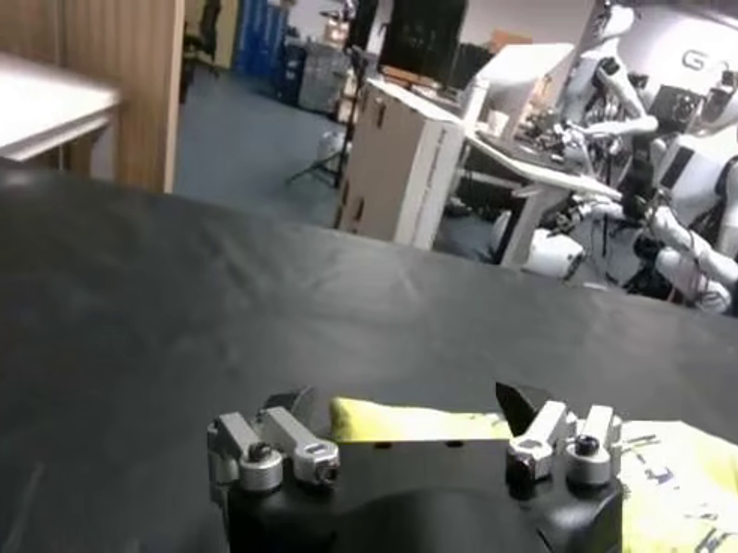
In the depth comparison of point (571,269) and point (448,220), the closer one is point (571,269).
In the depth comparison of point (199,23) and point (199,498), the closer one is point (199,498).
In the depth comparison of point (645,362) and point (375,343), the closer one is point (375,343).
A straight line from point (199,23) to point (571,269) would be 594.4 cm long.
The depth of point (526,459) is 15.1 cm.
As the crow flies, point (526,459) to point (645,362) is 42.0 cm.
